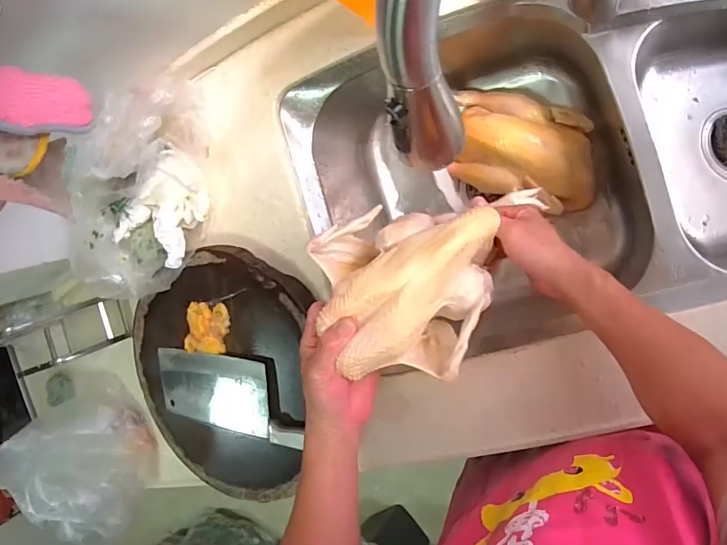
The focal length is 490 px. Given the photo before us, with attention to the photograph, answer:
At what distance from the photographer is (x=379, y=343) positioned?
1.413 ft

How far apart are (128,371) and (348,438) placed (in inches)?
23.61

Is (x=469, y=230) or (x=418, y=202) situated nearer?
(x=469, y=230)

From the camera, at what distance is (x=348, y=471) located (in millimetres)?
456

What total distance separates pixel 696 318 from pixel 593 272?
0.143 metres

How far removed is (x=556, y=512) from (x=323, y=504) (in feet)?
0.749

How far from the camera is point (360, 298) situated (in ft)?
1.427

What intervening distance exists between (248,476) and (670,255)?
639 millimetres

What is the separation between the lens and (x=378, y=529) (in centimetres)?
147.6

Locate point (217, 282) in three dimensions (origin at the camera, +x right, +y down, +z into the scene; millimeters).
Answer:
(-193, 9, 625)

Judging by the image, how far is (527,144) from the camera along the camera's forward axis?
1.969ft

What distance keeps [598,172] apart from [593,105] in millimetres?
100

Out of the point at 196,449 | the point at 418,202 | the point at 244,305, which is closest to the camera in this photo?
the point at 244,305

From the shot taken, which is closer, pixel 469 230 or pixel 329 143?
pixel 469 230

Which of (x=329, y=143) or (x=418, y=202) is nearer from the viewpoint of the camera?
(x=329, y=143)

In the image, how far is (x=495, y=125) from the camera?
1.993 feet

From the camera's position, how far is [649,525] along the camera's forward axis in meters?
0.264

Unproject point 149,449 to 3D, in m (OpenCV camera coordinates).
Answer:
(-0.404, 0.307, 0.797)

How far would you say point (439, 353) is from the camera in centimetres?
47.3

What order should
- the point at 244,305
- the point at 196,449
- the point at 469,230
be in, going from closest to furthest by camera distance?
the point at 469,230
the point at 244,305
the point at 196,449

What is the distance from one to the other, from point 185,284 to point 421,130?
474 millimetres

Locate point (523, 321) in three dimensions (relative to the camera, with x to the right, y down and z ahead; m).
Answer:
(0.218, 0.064, 0.641)

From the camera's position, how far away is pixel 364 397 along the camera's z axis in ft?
1.577
